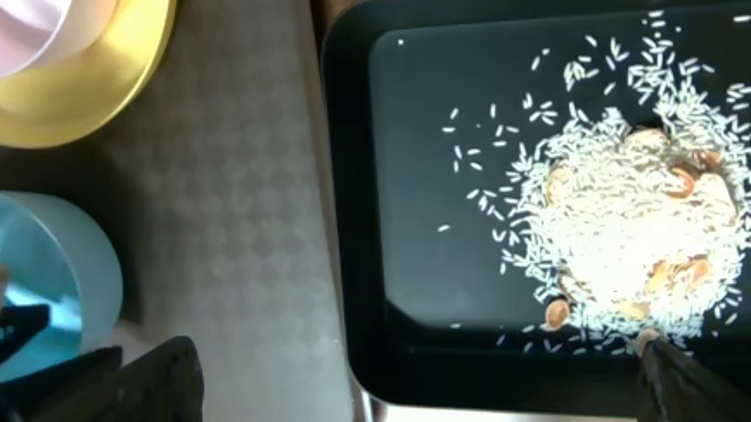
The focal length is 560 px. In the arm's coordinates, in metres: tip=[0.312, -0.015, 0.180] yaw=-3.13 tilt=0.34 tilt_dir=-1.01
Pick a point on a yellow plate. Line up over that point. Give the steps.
Yellow plate: pixel (33, 109)
Where the gripper would land: (482, 203)
Error right in the picture ≈ -0.253 m
Error up in the picture ≈ 0.044 m
Picture right, in the arm's axes = (cos(yaw), sin(yaw)) = (cos(-3.13), sin(-3.13)) = (-1.000, -0.012)
Picture up, in the arm's axes = (-sin(yaw), cos(yaw)) = (0.012, -1.000)
Move = error right * picture right + error up * picture up = -0.253 * (-1.000, -0.012) + 0.044 * (0.012, -1.000) = (0.254, -0.041) m
New position = tip + move = (0.312, -0.015) + (0.254, -0.041) = (0.566, -0.056) m
Distance to move = sqrt(0.254^2 + (-0.041)^2) = 0.257 m
Lined up before moving (within 0.02 m)? 0.257 >= 0.02, so no
